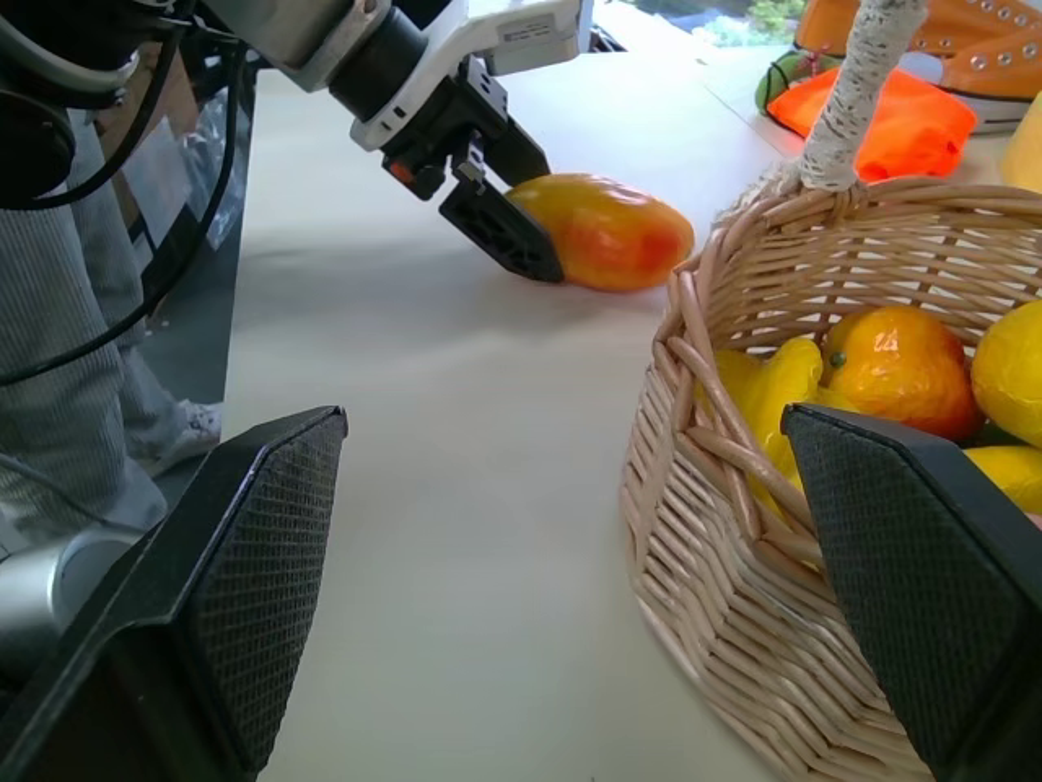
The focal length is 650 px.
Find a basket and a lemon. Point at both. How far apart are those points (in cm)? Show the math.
Basket: at (819, 245), depth ~ 24.6 cm
Lemon: at (1006, 362), depth ~ 22.4 cm
Offset in the image plane ~ 7.2 cm
Depth offset = 24.6 - 22.4 = 2.2 cm
Total distance = sqrt(offset in the image plane**2 + depth offset**2) = sqrt(7.2**2 + 2.2**2) = 7.5 cm
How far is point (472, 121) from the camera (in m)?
0.307
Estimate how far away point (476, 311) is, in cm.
33.7
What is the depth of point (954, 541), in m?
0.063
